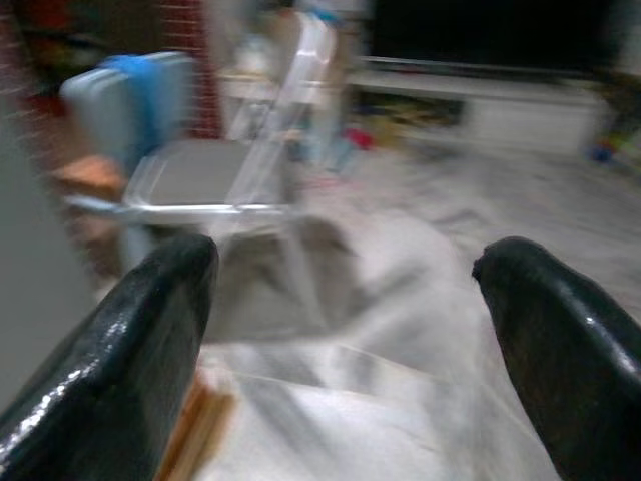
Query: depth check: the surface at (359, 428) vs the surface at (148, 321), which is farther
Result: the surface at (359, 428)
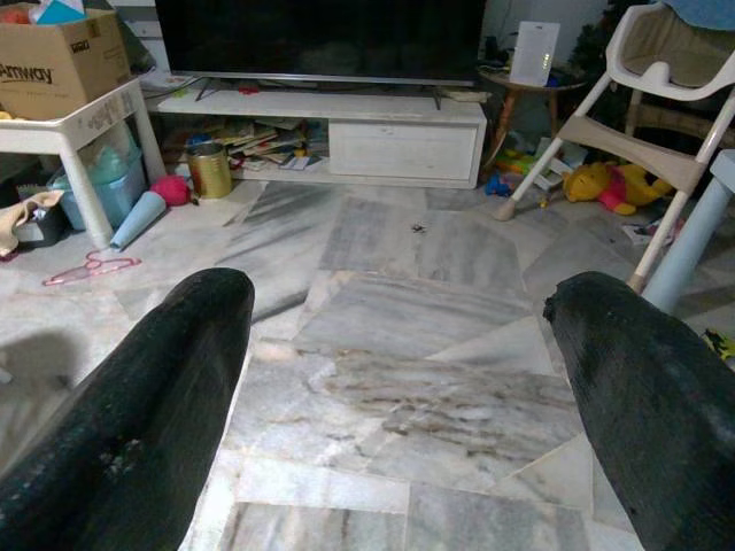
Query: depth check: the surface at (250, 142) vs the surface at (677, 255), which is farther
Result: the surface at (250, 142)
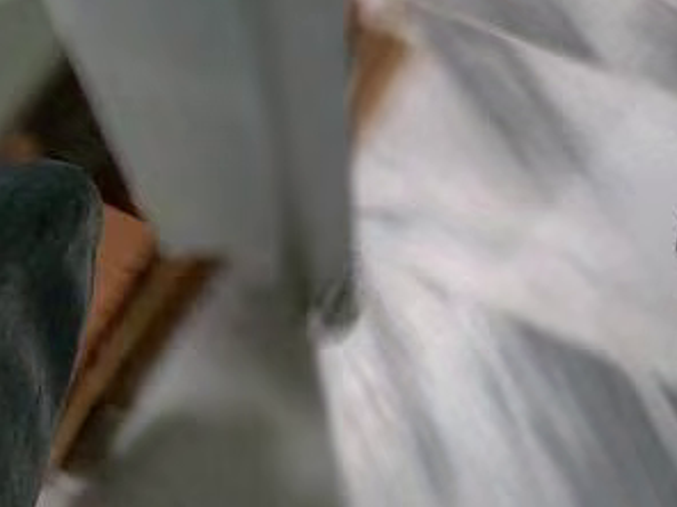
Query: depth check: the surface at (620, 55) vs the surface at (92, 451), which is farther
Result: the surface at (620, 55)
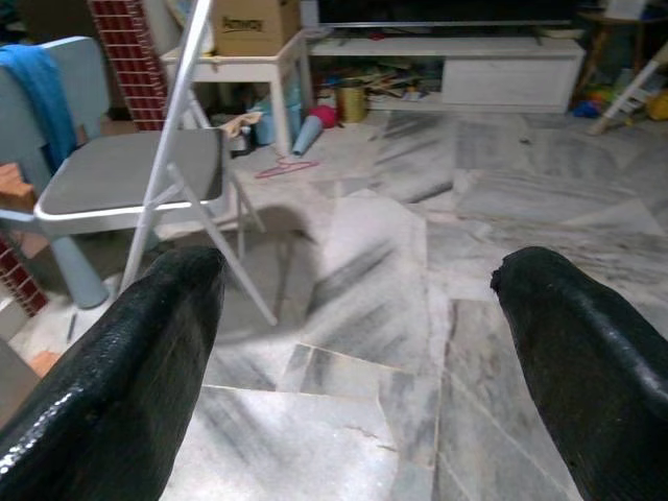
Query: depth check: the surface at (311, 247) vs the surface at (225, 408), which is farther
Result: the surface at (311, 247)
